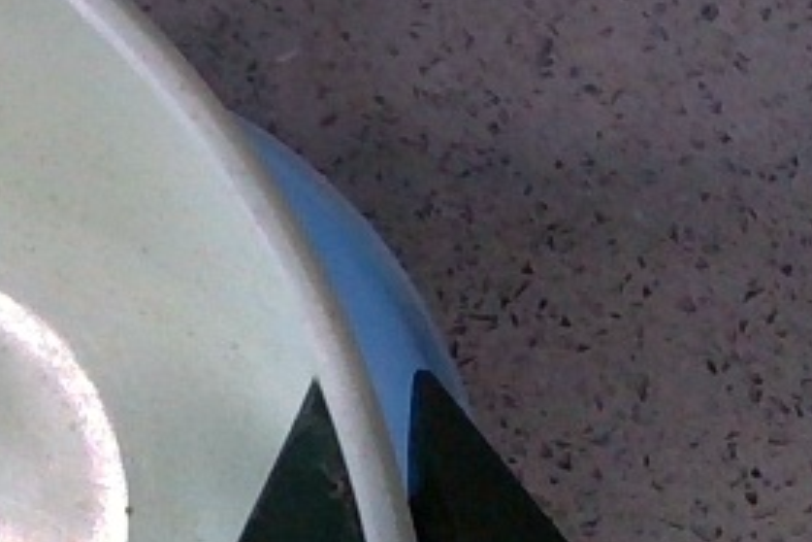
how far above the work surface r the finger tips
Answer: The drop is 0.104 m.
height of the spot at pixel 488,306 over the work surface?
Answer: It's 0.000 m up.
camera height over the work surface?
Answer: The camera is at 0.206 m.
